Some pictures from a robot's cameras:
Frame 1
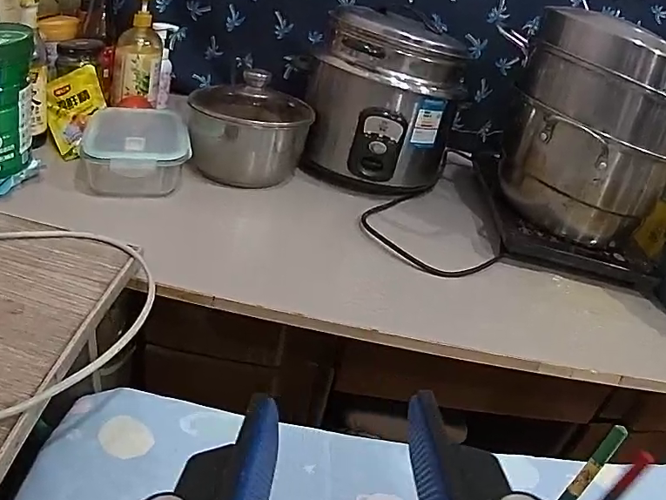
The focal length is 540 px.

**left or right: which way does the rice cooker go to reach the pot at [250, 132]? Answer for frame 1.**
left

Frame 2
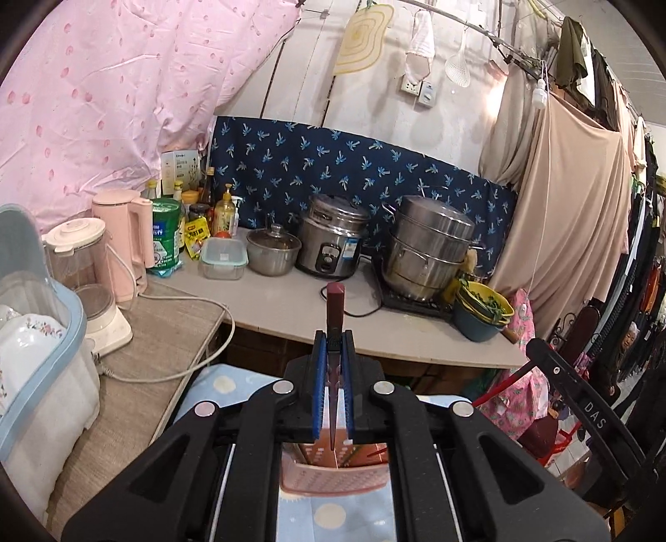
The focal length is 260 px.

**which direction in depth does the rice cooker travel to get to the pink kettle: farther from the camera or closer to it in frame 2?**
closer

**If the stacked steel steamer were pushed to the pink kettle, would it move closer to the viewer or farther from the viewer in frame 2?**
closer

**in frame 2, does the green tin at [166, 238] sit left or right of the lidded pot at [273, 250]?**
left

